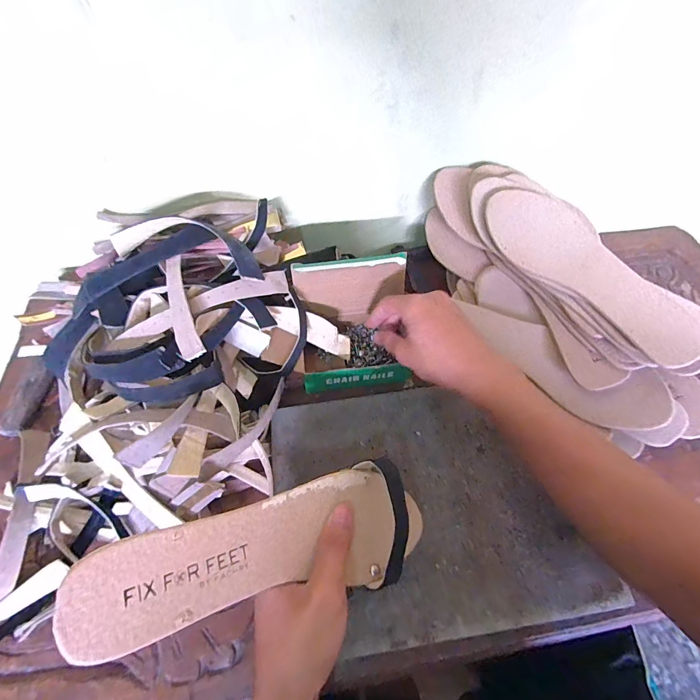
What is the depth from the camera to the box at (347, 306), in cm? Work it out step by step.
Edge pixels: (348, 259), (362, 388)
Physical size across the line of sight ≈ 13.6 cm
Apparent size = √((362 - 348)² + (388 - 259)²) = 130 px
Focal length ≈ 370 px
Depth = focal length · physical size / apparent size = 370 · 13.6 / 130 = 38.7 cm
